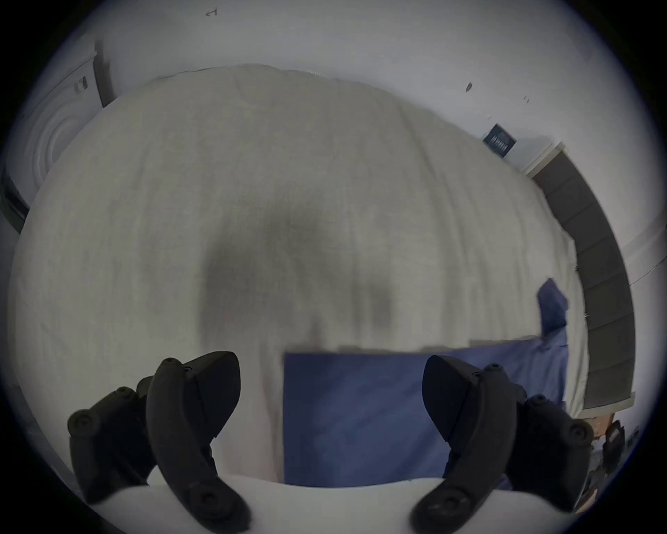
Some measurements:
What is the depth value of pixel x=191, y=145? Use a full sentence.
Seen from the camera, pixel x=191, y=145 lies at a depth of 181 mm.

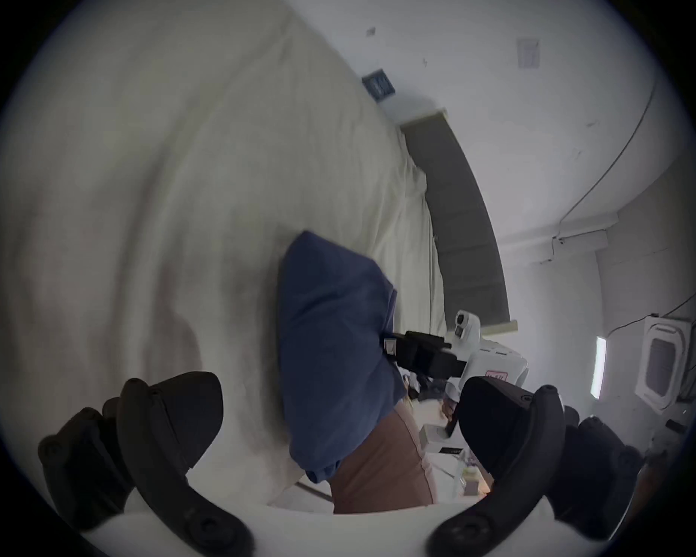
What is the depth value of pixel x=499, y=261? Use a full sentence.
Seen from the camera, pixel x=499, y=261 lies at a depth of 711 mm.

